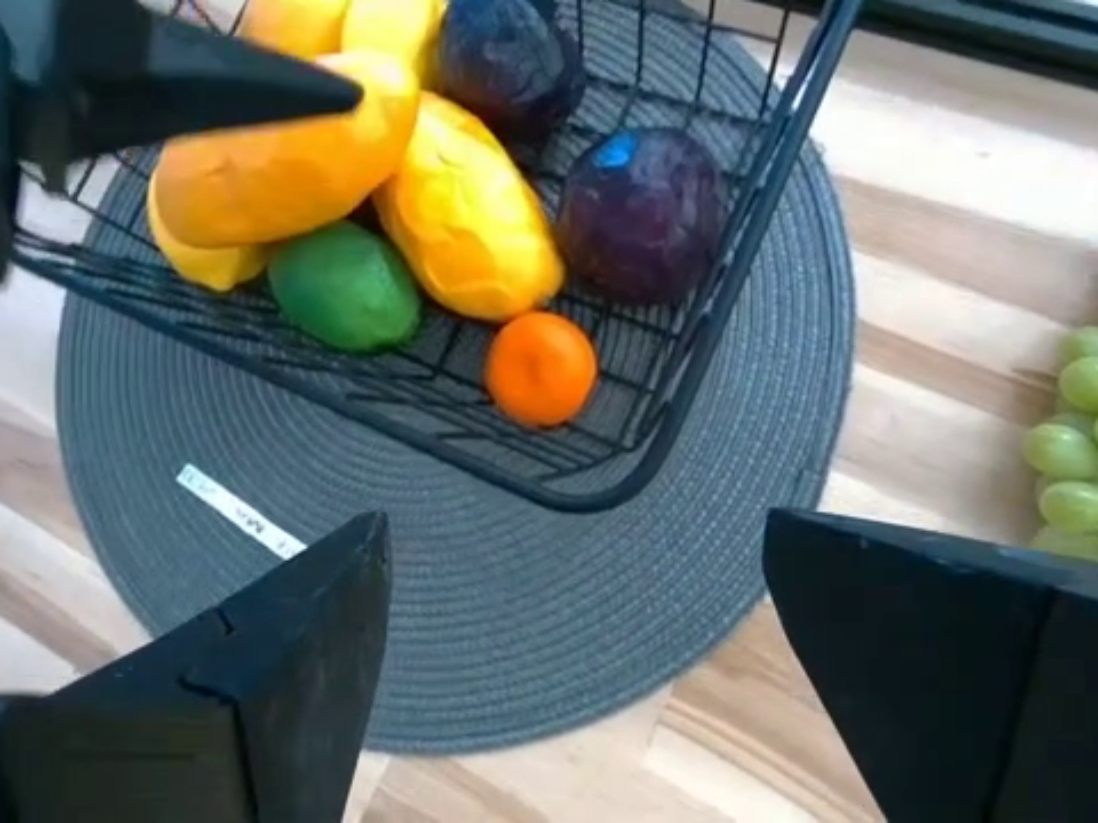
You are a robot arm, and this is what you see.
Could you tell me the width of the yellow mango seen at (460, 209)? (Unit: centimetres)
5.5 cm

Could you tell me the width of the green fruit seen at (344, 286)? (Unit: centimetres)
5.4 cm

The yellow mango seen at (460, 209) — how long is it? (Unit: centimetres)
7.8 cm

